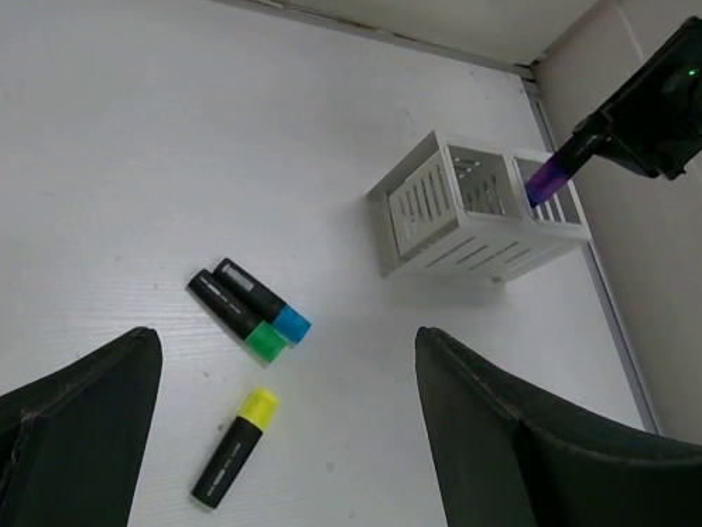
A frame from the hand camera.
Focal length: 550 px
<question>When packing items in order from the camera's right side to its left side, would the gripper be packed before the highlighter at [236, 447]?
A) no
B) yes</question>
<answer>B)</answer>
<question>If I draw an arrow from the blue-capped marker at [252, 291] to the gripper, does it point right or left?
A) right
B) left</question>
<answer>A)</answer>
